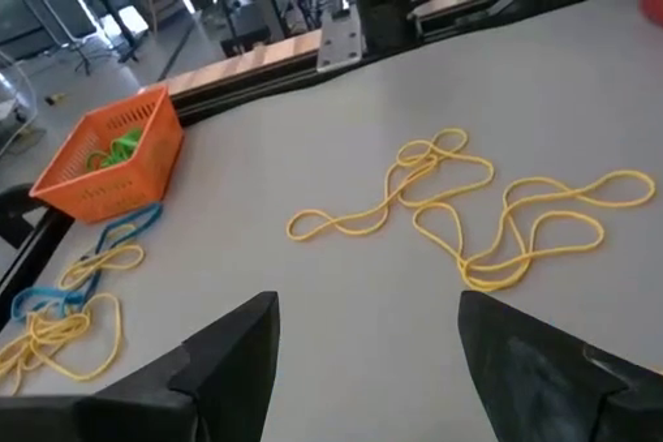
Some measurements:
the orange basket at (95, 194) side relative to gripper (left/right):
left
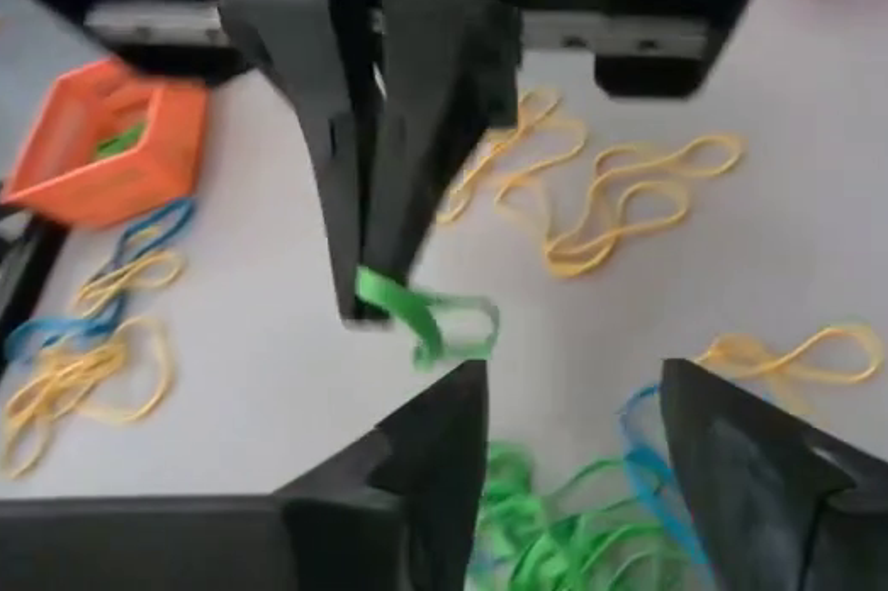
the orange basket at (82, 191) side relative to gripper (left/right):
left
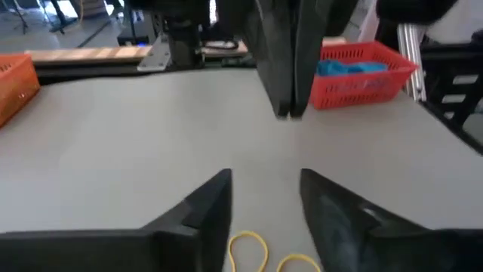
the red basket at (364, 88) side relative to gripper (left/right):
right
